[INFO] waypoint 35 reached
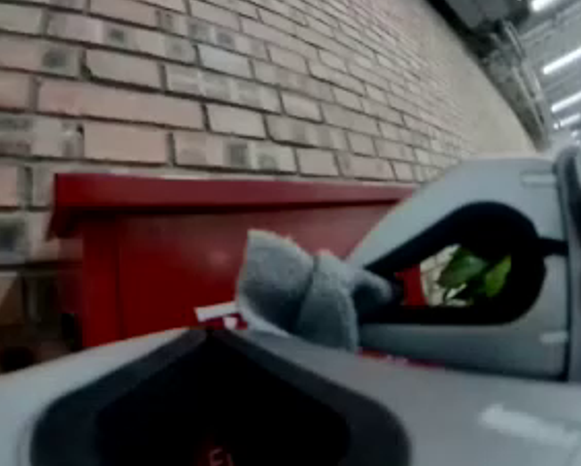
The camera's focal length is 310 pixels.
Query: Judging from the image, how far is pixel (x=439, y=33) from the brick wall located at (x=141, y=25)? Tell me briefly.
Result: Just about 99.2 inches.
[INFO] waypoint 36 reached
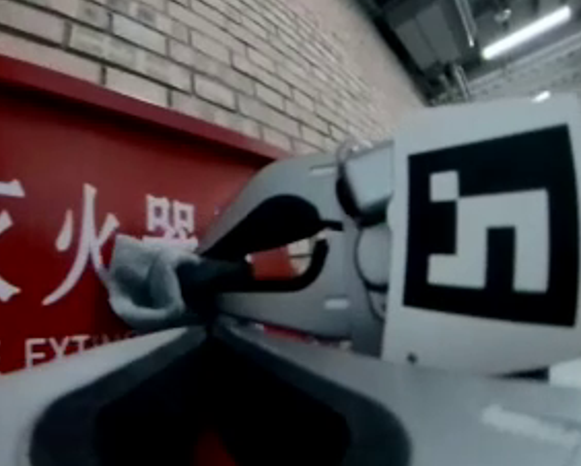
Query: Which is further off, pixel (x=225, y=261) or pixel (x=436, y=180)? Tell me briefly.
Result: The more distant is pixel (x=225, y=261).
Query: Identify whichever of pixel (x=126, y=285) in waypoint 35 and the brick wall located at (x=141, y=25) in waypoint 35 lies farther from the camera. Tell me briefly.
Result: The brick wall located at (x=141, y=25) in waypoint 35 is more distant.
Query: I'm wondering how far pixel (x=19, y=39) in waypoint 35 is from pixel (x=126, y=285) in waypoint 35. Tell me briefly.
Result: That's roughly 14.8 inches.
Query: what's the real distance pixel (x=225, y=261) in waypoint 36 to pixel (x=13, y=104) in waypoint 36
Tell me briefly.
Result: ~6.1 inches
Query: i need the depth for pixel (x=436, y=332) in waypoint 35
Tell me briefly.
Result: That's 5.2 inches.
